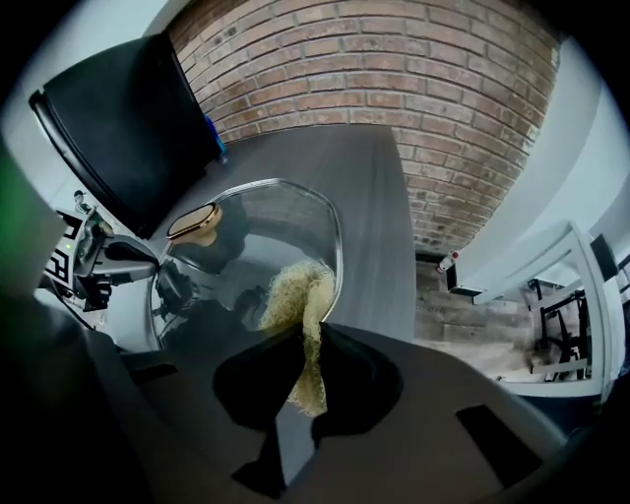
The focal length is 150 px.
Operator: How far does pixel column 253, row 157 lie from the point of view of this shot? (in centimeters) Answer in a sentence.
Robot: Pixel column 253, row 157 has a depth from the camera of 36.9 centimeters.
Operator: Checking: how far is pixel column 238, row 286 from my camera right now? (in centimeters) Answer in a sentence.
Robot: The depth of pixel column 238, row 286 is 15.3 centimeters.
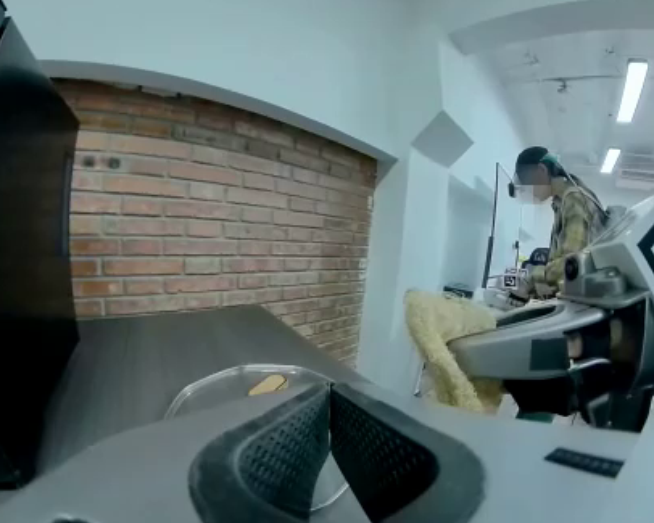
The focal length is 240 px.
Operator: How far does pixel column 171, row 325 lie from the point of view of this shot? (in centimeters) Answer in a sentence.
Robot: Pixel column 171, row 325 has a depth from the camera of 59.8 centimeters.
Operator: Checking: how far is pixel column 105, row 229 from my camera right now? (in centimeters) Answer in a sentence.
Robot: The depth of pixel column 105, row 229 is 54.2 centimeters.
